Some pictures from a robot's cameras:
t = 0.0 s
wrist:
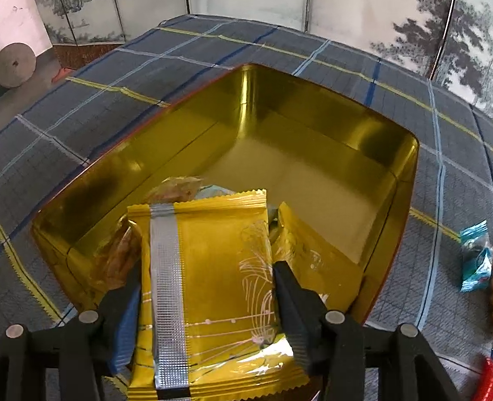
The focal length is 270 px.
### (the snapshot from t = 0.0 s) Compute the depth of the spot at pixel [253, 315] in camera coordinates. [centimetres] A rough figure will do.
10

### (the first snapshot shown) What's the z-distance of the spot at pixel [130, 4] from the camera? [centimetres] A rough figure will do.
96

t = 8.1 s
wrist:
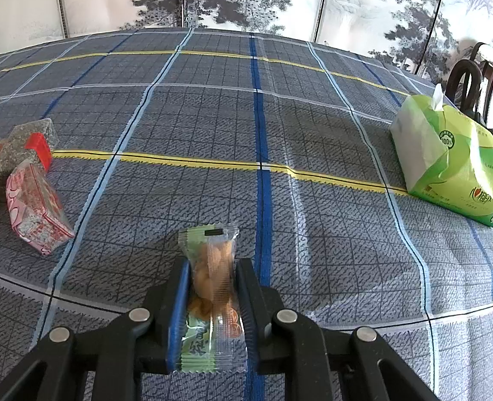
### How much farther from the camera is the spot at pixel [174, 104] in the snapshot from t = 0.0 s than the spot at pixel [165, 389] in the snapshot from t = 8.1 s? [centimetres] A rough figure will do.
10

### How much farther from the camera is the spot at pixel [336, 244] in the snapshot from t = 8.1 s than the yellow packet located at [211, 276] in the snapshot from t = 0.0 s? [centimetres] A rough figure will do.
4

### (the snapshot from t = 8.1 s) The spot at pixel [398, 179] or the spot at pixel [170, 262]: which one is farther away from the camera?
spot at pixel [398, 179]

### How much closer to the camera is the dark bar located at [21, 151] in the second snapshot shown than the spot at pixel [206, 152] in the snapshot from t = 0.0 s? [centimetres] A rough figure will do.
10

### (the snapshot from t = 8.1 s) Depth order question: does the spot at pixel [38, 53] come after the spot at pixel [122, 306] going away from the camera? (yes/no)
Yes

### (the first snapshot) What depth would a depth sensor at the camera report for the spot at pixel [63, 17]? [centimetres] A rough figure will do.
112

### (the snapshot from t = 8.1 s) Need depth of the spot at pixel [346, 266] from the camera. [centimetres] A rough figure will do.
14

